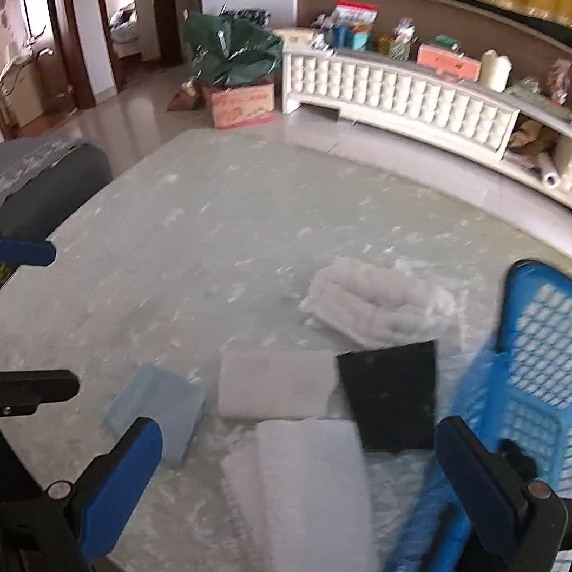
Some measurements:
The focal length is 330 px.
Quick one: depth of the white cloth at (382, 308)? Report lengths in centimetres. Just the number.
26.4

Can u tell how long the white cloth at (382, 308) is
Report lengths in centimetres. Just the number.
12.0

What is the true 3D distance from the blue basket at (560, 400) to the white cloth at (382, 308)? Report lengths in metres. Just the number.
0.183

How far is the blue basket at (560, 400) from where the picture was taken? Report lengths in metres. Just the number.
0.215

